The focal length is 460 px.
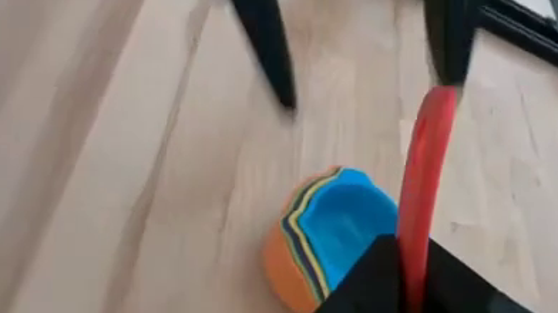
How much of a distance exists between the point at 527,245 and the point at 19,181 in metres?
0.39

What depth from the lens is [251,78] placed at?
1.240ft

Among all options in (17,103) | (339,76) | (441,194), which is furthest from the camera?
(339,76)

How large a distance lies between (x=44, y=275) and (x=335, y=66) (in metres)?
0.28

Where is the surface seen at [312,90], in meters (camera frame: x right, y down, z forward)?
(0.030, -0.056, 0.397)

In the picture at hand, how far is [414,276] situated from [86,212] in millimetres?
238

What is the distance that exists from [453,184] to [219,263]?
0.23 metres

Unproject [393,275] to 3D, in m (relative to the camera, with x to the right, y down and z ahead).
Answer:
(0.020, 0.021, 0.079)

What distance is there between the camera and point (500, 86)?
51.7 cm

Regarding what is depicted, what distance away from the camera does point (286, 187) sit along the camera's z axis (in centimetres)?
33.6

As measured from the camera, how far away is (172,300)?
10.58 inches

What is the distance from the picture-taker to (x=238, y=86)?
0.37 metres

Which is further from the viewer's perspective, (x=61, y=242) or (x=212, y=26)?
(x=212, y=26)

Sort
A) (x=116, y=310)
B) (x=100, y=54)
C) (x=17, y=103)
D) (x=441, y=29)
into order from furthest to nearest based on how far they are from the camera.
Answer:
(x=100, y=54) > (x=17, y=103) > (x=116, y=310) > (x=441, y=29)

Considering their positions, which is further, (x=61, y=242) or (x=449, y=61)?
(x=61, y=242)

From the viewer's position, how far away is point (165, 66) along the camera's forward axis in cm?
35.4

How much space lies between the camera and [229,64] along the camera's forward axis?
378mm

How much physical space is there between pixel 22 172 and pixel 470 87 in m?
0.42

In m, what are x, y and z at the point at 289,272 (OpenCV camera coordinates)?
(0.007, 0.066, 0.261)

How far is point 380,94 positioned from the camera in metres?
0.43

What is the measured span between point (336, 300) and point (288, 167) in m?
0.28

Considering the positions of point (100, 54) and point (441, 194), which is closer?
point (100, 54)

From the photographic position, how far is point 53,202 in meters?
0.28
